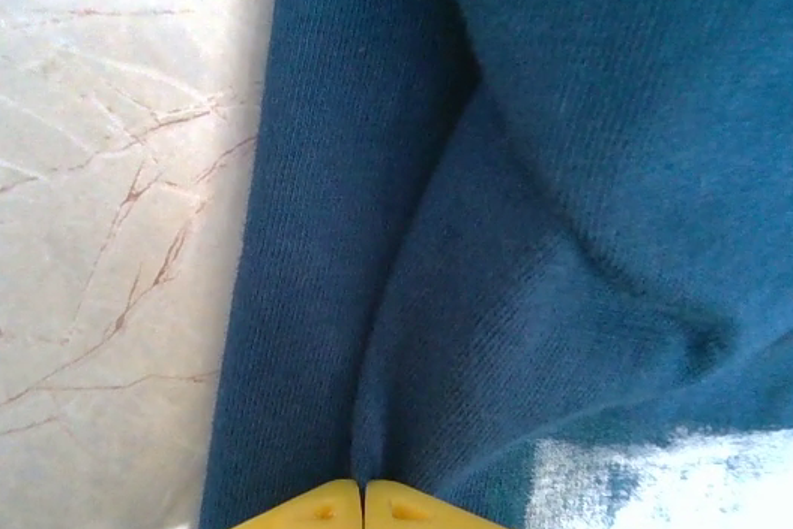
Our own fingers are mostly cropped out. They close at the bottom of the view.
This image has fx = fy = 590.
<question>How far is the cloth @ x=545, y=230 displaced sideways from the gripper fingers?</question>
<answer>right: 2.5 centimetres</answer>
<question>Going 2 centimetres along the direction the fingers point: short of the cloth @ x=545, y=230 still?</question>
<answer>no</answer>
